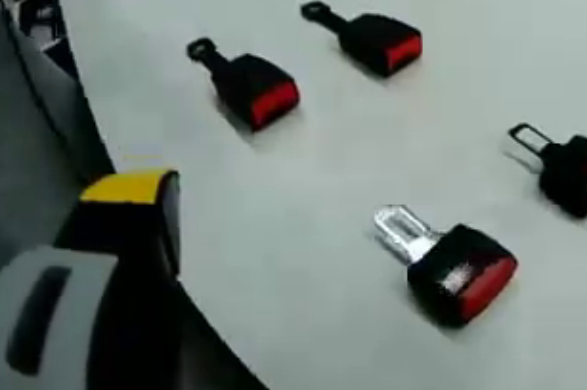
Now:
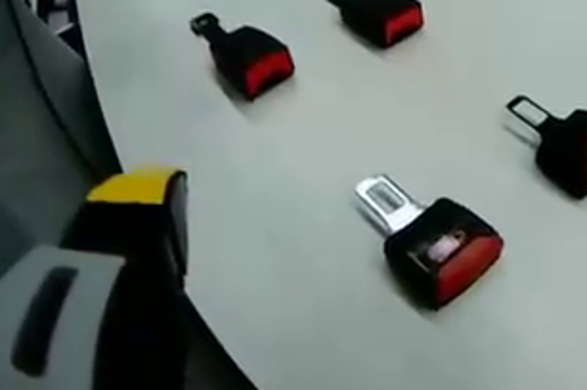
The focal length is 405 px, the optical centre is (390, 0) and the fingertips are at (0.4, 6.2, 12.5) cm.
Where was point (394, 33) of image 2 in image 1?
[395, 62]
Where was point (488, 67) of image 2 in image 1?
[487, 93]
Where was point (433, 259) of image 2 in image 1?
[455, 284]
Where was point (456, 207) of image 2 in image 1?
[472, 232]
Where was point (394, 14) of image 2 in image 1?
[395, 43]
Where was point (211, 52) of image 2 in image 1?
[212, 81]
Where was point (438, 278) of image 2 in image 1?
[461, 300]
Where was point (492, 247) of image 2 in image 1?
[507, 268]
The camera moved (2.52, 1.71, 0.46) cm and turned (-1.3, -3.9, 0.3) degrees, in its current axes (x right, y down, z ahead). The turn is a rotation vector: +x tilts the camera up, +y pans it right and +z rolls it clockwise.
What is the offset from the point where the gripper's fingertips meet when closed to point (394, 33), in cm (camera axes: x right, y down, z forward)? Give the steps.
Same point in image 1: (395, 62)
Lens distortion: small
With the camera's turn undone = (395, 62) rotated by (1.3, 3.9, -0.3) degrees = (423, 53)
Parallax in x = 423 - 394 = 29 px
Pixels from centre = 423 - 390 = 33 px
Depth = (focal length * move right - pixels from centre * move ahead) / parallax = (405 * 2.52 - 33 * 0.46) / 29 = (1020.6 - 15.18) / 29 = 1005.42 / 29 = 34.7 cm
Right of the camera = (x - centre x) * depth / focal length = (394 - 390) * 34.7 / 405 = 0.3 cm
Down from the camera = (y - centre y) * depth / focal length = (33 - 0) * 34.7 / 405 = 2.8 cm
From the fingertips = (right, down, depth) - fingertips = (0.3, 2.8, 34.7) - (0.4, 6.2, 12.5) = (-0.1, -3.4, 22.2) cm
If I closed now, would that point be between the fingertips? no
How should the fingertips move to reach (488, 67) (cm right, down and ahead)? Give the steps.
Same point in image 1: (487, 93)
Lens distortion: small
With the camera's turn undone = (487, 93) rotated by (1.3, 3.9, -0.3) degrees = (517, 84)
Parallax in x = 517 - 488 = 29 px
Pixels from centre = 517 - 390 = 127 px
Depth = (focal length * move right - pixels from centre * move ahead) / parallax = (405 * 2.52 - 127 * 0.46) / 29 = (1020.6 - 58.42) / 29 = 962.18 / 29 = 33.2 cm
Right of the camera ~ 8.2 cm
Down from the camera ~ 5.7 cm
From the fingertips = (right, down, depth) - fingertips = (8.2, 5.7, 33.2) - (0.4, 6.2, 12.5) = (7.8, -0.5, 20.7) cm
If I closed now, would that point be between the fingertips? no
